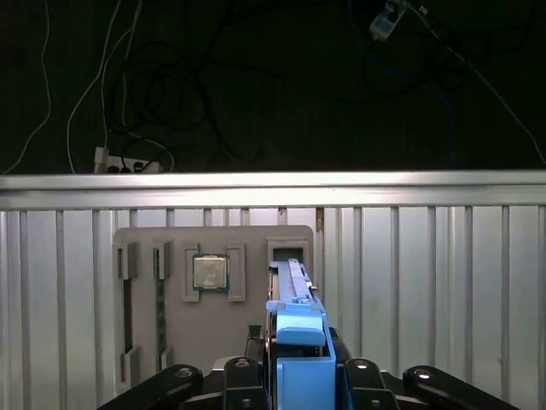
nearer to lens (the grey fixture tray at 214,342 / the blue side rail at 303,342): blue side rail
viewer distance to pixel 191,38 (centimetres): 119.1
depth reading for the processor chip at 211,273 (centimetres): 34.0
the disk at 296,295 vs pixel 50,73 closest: disk at 296,295
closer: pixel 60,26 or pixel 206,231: pixel 206,231
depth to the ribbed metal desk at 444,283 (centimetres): 36.3
